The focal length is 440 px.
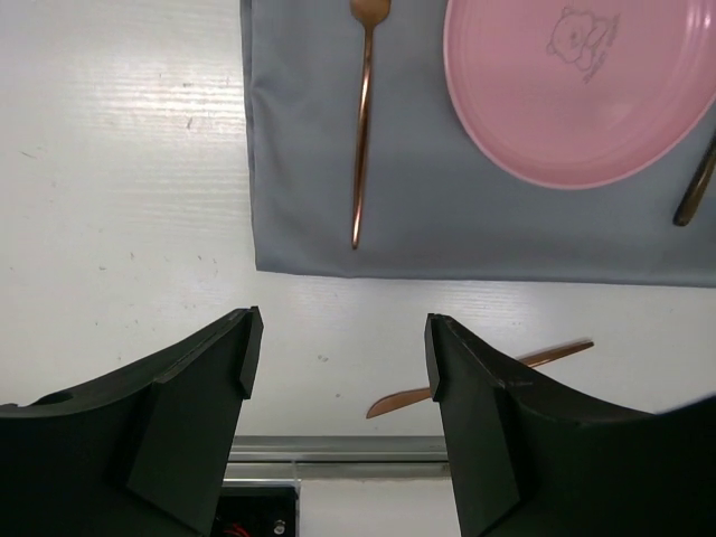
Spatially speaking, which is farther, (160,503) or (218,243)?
(218,243)

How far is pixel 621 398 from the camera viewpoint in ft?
1.36

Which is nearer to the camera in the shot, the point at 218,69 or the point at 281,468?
the point at 218,69

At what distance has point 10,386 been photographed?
14.51 inches

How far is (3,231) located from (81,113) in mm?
110

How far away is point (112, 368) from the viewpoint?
369 mm

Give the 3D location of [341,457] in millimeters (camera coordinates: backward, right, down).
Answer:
(-420, -16, 177)

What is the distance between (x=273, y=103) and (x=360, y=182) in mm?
82

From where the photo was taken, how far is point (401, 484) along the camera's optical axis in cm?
42.5

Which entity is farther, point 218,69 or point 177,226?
point 177,226

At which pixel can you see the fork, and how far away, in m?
(363, 134), 0.313 m

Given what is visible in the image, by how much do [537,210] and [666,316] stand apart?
165 millimetres

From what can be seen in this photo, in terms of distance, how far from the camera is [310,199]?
0.33 meters

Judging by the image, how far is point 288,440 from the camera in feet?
1.34

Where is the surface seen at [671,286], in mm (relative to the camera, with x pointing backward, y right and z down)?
(-375, 271, 12)

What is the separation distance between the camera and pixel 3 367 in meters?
0.36

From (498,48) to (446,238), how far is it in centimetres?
13.7

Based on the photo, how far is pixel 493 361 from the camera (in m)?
0.10
